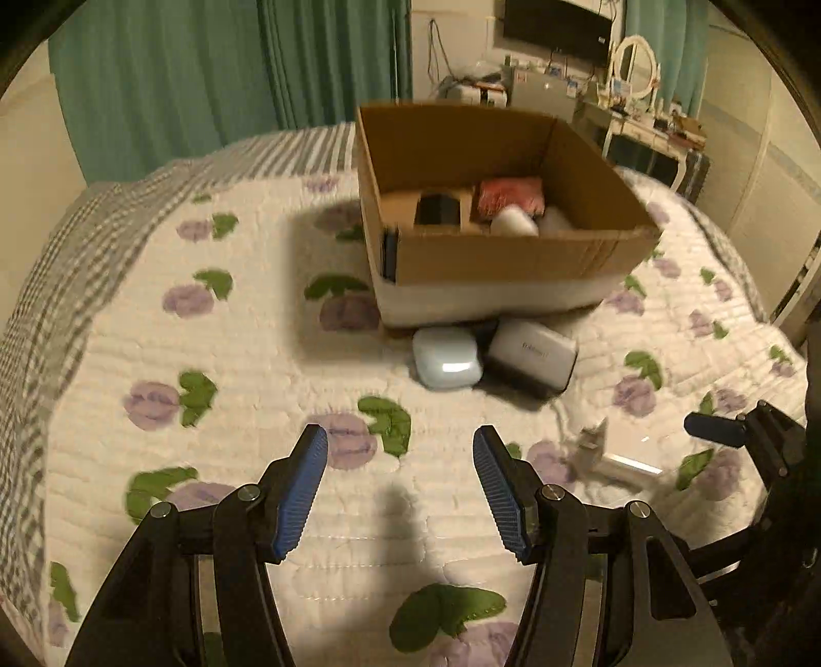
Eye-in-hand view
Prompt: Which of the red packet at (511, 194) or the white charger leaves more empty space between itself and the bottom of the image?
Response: The red packet.

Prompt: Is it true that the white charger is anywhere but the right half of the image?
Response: No.

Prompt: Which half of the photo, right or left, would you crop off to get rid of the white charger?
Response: Right.

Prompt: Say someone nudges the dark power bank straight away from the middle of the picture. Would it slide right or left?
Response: Right.

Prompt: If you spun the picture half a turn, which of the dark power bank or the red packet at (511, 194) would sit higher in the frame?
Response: The dark power bank.

